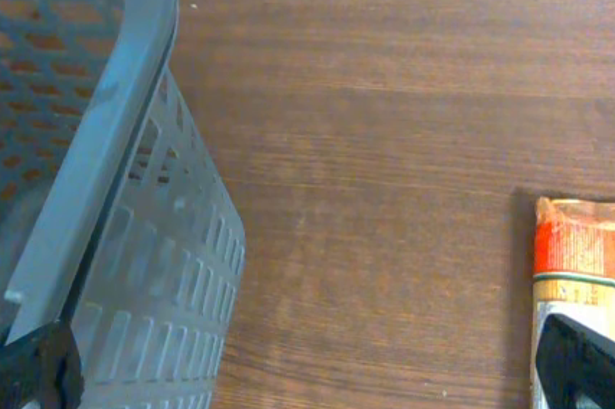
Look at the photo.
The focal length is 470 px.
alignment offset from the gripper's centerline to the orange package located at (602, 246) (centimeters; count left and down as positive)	-21, 12
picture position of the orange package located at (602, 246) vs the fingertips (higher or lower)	higher
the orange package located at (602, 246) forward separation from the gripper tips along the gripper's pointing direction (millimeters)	210
